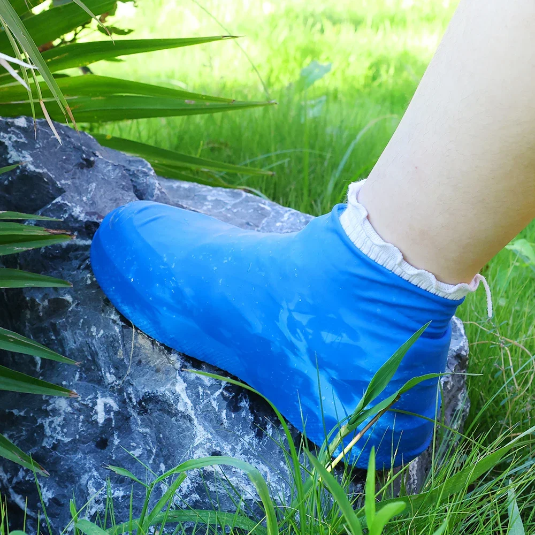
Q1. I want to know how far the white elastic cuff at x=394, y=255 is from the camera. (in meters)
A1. 0.601 meters

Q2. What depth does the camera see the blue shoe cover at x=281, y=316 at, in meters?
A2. 0.644 meters

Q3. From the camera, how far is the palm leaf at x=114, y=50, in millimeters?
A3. 808 millimeters

